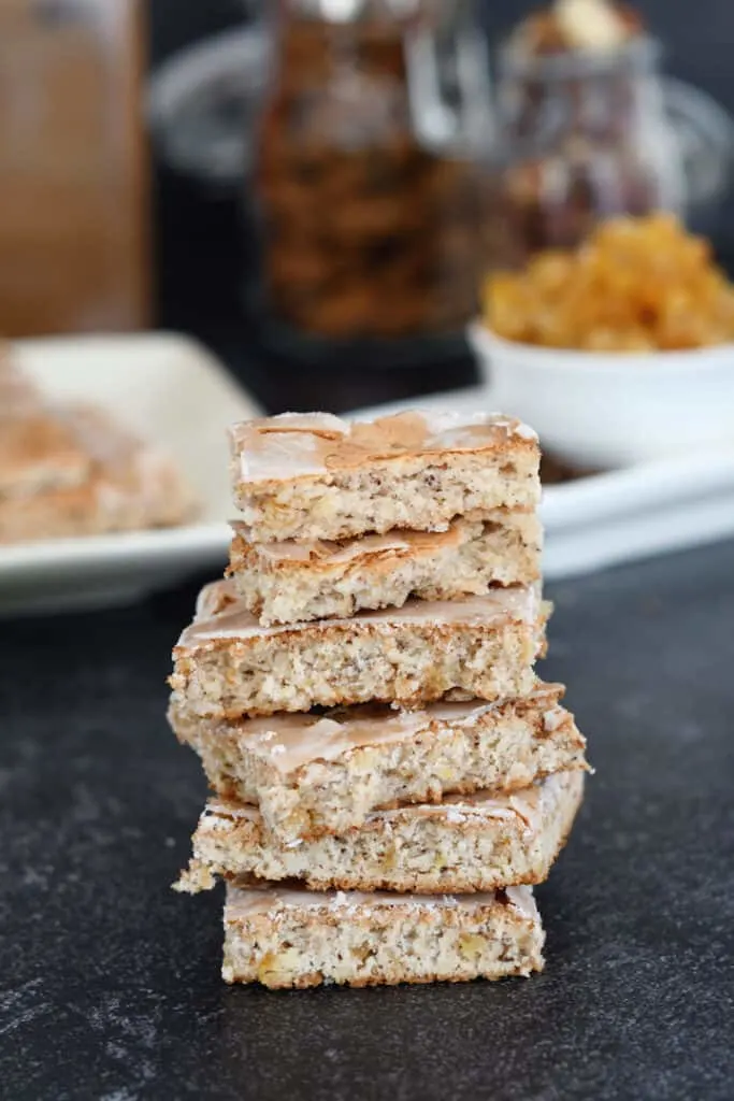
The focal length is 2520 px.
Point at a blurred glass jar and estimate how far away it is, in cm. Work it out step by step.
Position in the image: (578, 147)
Edges: (490, 265), (657, 46)
Span in the image = √((657 - 490)² + (265 - 46)²) = 275 px
Real span ≈ 8.5 cm
Distance from the camera = focal length × real span / span in the image = 2520 × 8.5 / 275 = 77.9 cm
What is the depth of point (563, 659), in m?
0.588
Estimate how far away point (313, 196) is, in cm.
81.1
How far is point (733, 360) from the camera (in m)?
0.659
